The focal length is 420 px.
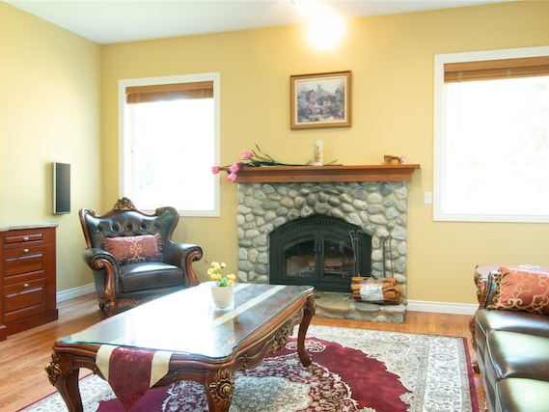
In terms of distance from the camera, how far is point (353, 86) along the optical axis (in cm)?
433

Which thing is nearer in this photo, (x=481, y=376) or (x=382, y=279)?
(x=481, y=376)

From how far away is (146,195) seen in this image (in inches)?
203

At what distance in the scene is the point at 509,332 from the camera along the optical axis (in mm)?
1981

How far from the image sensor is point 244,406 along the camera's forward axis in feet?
7.43

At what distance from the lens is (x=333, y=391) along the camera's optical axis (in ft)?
7.91

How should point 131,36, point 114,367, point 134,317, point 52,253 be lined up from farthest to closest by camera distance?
1. point 131,36
2. point 52,253
3. point 134,317
4. point 114,367

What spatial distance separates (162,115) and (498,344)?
433 cm

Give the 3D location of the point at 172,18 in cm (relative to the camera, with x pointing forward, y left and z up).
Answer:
(442, 105, 193)

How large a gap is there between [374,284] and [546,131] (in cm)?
214

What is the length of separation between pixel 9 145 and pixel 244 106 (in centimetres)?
231

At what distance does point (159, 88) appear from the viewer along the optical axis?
4.97m

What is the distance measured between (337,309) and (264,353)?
1941mm

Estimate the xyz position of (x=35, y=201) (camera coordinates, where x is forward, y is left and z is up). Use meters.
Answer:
(4.32, 2.39, 0.05)

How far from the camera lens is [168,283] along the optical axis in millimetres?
3912

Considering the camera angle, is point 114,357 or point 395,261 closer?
point 114,357

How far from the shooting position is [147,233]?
450 cm

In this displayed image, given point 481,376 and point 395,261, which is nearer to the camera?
point 481,376

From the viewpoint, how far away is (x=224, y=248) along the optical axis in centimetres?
479

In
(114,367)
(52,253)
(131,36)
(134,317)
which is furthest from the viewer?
(131,36)

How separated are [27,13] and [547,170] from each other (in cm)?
522

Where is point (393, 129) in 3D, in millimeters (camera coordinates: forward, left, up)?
(4216, -1187, 762)

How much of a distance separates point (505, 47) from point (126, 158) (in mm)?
4221
